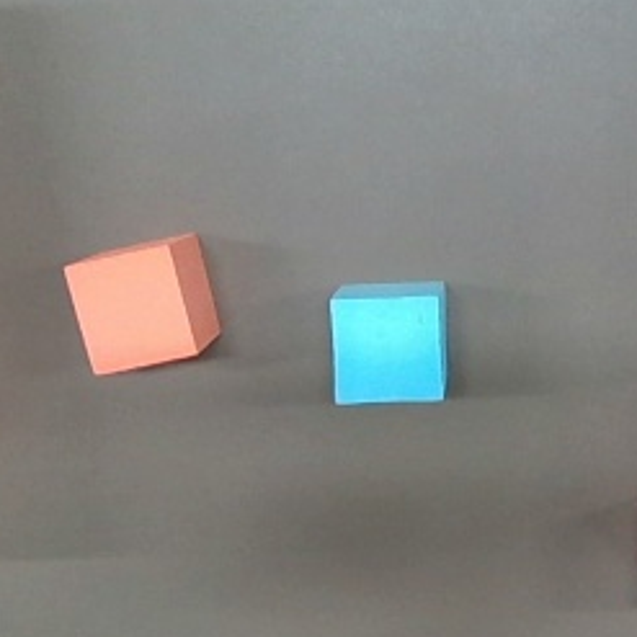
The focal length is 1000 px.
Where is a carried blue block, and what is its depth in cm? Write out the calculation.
Position in the image: (385, 323)
Edges: (387, 286), (391, 402)
Apparent size = √((391 − 387)² + (402 − 286)²) = 116 px
Physical size ≈ 6.4 cm
Distance = focal length × physical size ÷ apparent size = 1000 × 6.4 ÷ 116 = 55.2 cm
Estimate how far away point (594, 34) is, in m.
0.563
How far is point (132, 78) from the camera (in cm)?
57.0
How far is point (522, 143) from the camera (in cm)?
57.8
